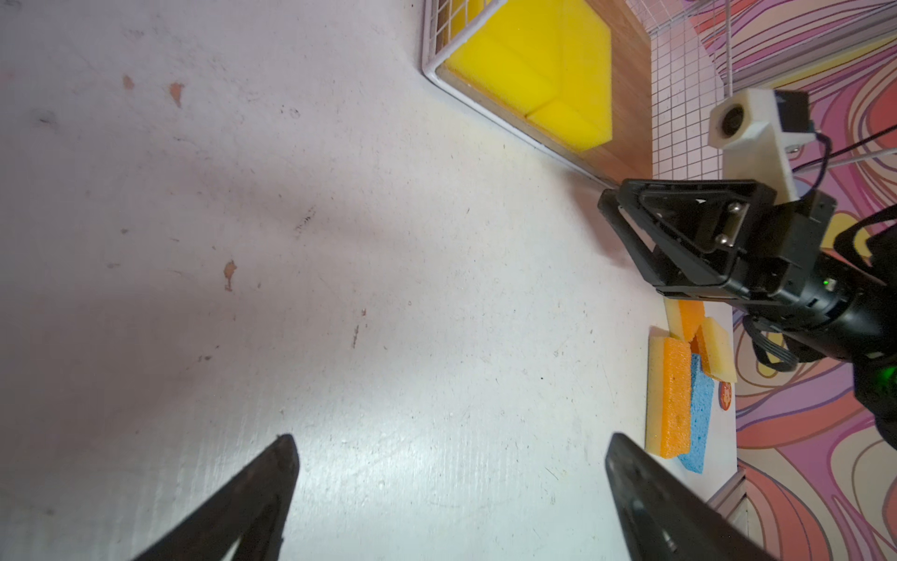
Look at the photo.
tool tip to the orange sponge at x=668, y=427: 338 mm
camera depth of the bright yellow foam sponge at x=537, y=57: 182 mm
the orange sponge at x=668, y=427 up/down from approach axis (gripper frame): down: 190 mm
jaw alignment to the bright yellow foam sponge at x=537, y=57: right: 52 mm, up: 112 mm
